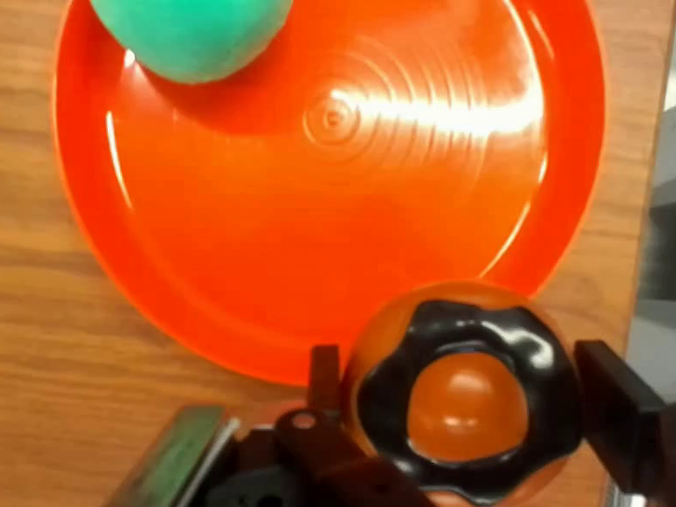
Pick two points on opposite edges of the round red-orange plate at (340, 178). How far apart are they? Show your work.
Physical size ≈ 18.4 cm
Opposite edges: (67, 191), (589, 191)
Apparent size = 589 - 67 = 522 px
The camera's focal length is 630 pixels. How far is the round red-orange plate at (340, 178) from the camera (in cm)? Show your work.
Distance = focal length * physical size / apparent size = 630 * 18.4 / 522 = 22.2 cm
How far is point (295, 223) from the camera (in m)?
0.239
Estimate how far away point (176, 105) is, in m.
0.231
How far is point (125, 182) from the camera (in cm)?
23.1
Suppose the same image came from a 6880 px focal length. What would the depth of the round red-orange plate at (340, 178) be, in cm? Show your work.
Distance = focal length * physical size / apparent size = 6880 * 18.4 / 522 = 242.5 cm
